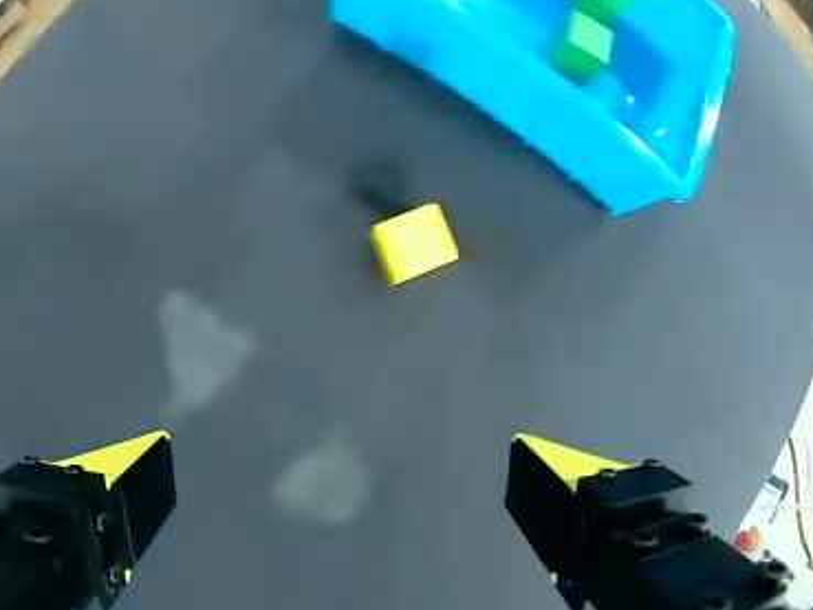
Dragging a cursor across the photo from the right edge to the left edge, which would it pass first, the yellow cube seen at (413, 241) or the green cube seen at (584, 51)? the green cube
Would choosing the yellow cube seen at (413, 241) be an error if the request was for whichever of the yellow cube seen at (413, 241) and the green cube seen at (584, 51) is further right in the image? yes
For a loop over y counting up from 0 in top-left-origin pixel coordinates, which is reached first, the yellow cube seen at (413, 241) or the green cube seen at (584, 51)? the green cube
